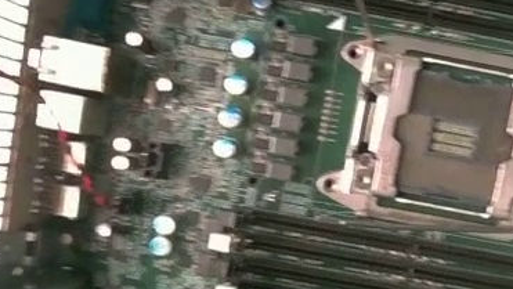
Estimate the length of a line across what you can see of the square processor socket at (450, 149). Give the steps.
Actual size ≈ 7.6 cm
Opposite edges: (437, 228), (468, 48)
Size in the image = sqrt((468 - 437)^2 + (228 - 48)^2) = 183 px
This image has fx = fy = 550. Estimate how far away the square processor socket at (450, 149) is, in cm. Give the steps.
Distance from the camera = focal length * actual size / size in the image = 550 * 7.6 / 183 = 22.8 cm
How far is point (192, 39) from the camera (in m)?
0.227
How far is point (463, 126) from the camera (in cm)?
22.7
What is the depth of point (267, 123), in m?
0.229
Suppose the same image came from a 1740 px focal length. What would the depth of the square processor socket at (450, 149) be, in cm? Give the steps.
Distance from the camera = focal length * actual size / size in the image = 1740 * 7.6 / 183 = 72.3 cm
